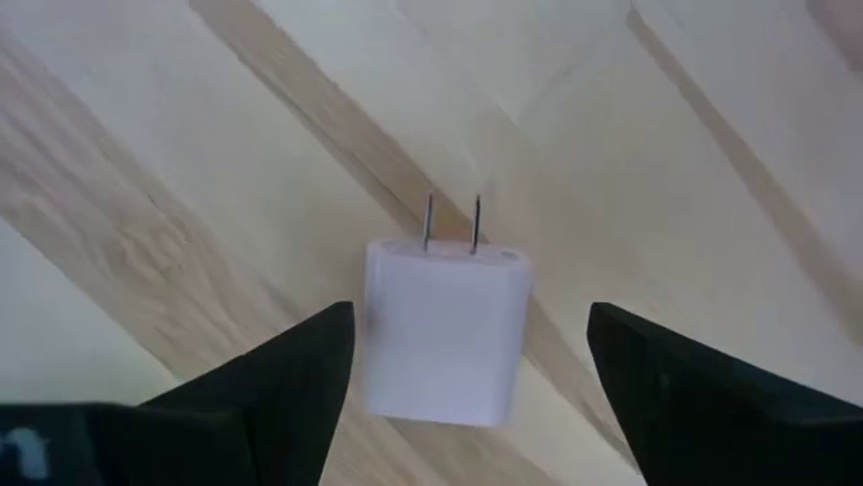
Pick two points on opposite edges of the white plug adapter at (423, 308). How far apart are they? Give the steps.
Real size ≈ 4.4 cm
Endpoints: (365, 305), (524, 315)
Size in the image = sqrt((524 - 365)^2 + (315 - 305)^2) = 159 px
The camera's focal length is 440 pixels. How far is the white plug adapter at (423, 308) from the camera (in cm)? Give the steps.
Depth = focal length * real size / size in the image = 440 * 4.4 / 159 = 12.2 cm
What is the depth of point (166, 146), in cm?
13.7
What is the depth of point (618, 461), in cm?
15.0
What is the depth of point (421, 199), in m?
0.14
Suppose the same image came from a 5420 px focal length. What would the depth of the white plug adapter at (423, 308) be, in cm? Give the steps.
Depth = focal length * real size / size in the image = 5420 * 4.4 / 159 = 150.0 cm
